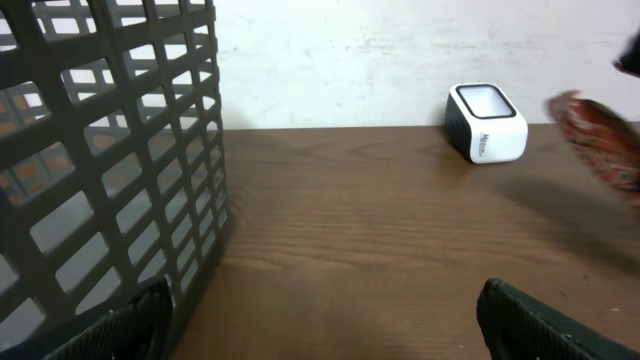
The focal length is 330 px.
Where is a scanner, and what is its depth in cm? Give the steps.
Location: (486, 122)
Edges: (444, 123), (526, 123)
Size in the image = 526 - 444 = 82 px
True size ≈ 11.9 cm
Distance = focal length · true size / size in the image = 330 · 11.9 / 82 = 47.9 cm
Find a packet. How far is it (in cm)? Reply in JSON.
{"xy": [600, 135], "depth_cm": 25.7}
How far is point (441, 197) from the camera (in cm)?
41.3
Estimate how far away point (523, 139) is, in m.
0.46
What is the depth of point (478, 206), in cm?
39.6
